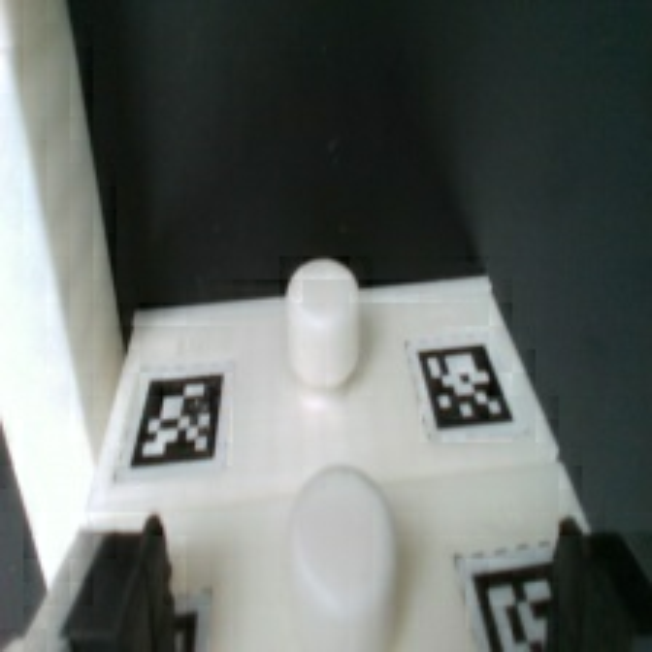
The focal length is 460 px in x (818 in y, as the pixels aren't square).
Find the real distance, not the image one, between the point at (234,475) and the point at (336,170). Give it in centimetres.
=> 5.7
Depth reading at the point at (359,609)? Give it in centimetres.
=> 7.3
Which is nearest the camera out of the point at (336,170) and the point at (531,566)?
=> point at (531,566)
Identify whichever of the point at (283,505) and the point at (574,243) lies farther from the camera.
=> point at (574,243)
